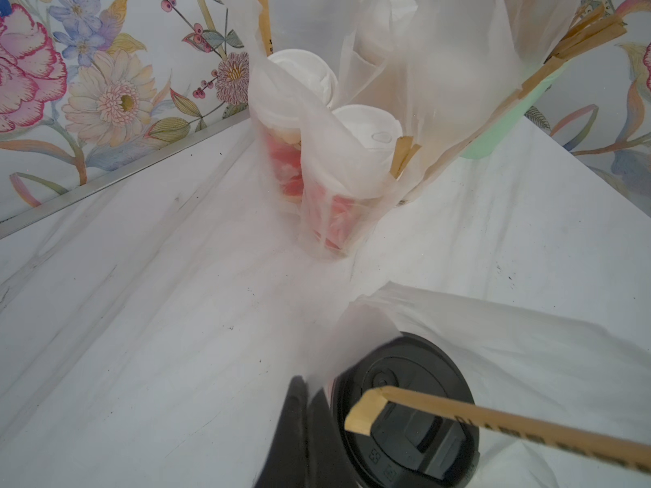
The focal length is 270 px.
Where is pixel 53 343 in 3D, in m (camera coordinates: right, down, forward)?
(-0.328, 0.112, 0.307)

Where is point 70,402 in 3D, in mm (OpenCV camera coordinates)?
(-285, 166, 288)

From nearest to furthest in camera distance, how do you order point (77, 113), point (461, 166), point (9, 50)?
point (9, 50)
point (77, 113)
point (461, 166)

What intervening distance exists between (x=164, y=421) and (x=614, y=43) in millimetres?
790

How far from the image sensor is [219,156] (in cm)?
43.0

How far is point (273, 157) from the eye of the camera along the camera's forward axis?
306 millimetres

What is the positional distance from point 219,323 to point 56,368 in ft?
0.615

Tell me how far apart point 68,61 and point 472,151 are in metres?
0.567

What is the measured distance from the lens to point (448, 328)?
1.195ft

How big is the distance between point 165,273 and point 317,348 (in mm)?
221

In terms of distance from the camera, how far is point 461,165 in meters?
0.465

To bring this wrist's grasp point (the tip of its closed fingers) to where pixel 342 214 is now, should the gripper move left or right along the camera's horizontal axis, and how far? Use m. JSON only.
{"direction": "right", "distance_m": 0.022}

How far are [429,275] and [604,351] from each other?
8.91 inches

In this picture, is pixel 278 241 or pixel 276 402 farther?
pixel 278 241

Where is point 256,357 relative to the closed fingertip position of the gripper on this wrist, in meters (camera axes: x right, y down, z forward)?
(-0.077, 0.079, 0.231)

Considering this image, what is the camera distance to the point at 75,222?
0.366 m

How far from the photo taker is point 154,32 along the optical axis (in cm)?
33.7

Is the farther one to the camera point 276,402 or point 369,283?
point 369,283

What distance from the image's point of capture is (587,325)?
0.385 metres

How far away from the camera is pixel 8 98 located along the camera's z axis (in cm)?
29.1

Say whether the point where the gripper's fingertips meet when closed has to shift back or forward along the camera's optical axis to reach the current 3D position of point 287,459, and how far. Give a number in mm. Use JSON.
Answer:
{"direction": "back", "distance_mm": 34}

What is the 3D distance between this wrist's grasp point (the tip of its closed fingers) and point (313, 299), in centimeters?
26.5

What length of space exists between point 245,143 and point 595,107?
0.598m

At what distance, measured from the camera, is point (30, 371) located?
295mm

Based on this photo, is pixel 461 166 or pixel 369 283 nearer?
pixel 369 283

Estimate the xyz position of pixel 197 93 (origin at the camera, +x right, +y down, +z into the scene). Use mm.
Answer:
(-211, -231, 430)

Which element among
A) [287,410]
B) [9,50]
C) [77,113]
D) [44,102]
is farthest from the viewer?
[77,113]
